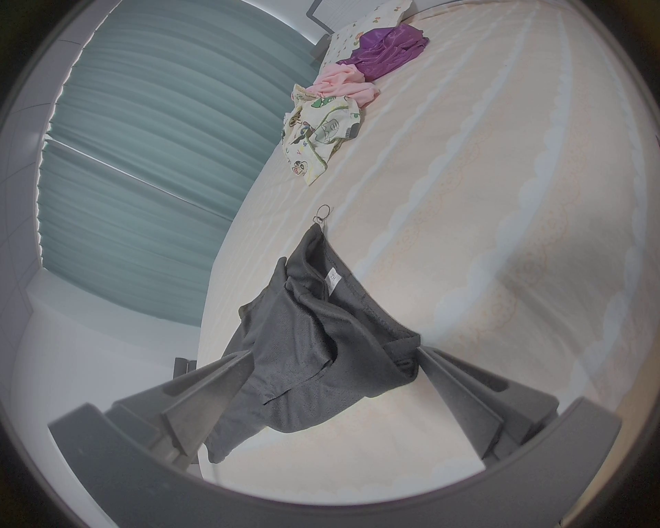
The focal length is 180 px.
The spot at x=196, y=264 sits 63.3 in from the camera.
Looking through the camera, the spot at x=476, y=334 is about 2.9 in away.
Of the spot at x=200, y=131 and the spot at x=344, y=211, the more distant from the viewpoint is the spot at x=200, y=131.
